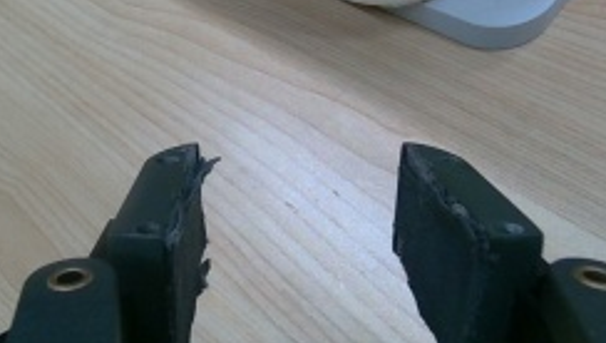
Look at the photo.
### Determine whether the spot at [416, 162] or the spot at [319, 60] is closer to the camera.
spot at [416, 162]

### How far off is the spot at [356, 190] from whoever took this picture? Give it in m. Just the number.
0.196

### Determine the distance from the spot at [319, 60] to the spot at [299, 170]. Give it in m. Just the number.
0.053

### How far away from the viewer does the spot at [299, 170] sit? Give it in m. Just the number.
0.205

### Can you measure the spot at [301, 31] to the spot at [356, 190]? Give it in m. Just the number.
0.083

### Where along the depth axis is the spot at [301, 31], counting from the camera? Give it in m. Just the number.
0.239

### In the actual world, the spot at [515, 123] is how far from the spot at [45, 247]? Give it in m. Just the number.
0.185

